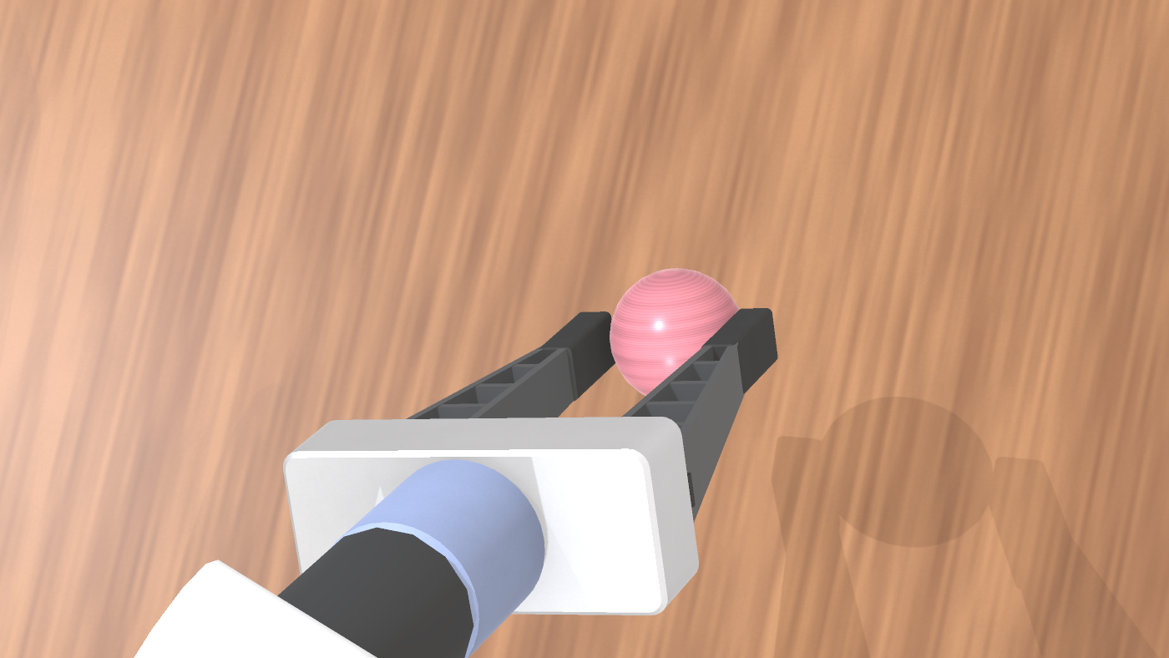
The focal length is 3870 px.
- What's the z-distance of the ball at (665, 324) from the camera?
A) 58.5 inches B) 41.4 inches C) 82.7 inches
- B
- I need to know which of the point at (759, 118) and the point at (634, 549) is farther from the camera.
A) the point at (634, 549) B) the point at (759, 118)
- B
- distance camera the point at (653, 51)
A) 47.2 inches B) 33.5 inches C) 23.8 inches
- A
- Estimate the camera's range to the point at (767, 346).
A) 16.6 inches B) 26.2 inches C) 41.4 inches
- C
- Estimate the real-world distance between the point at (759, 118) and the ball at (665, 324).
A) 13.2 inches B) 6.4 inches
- B
